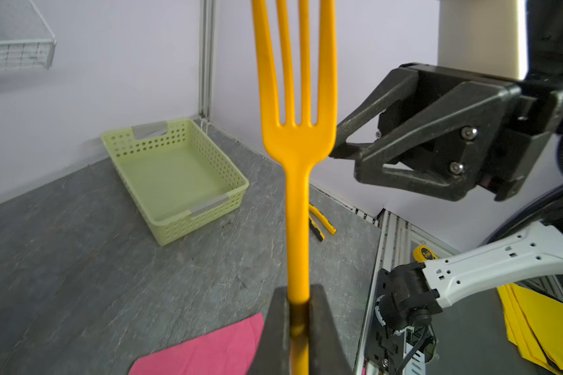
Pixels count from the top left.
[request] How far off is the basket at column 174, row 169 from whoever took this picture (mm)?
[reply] That's 593 mm.
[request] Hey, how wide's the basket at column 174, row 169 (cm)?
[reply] My estimate is 22.2 cm.
